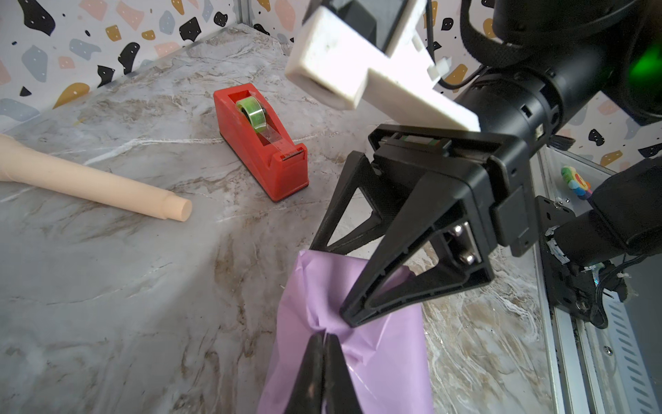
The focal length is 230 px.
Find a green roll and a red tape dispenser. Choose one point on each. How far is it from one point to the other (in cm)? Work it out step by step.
Green roll: at (249, 105), depth ≈ 28.9 cm
Red tape dispenser: at (251, 127), depth ≈ 29.3 cm
Offset across the image ≈ 2.4 cm
Depth offset = 29.3 − 28.9 = 0.4 cm
Distance = √(offset across the image² + depth offset²) = √(2.4² + 0.4²) = 2.4 cm
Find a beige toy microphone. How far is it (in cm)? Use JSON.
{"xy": [109, 190], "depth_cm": 24.9}
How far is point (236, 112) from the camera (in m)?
0.293
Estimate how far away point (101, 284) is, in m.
0.227
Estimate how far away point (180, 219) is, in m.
0.264
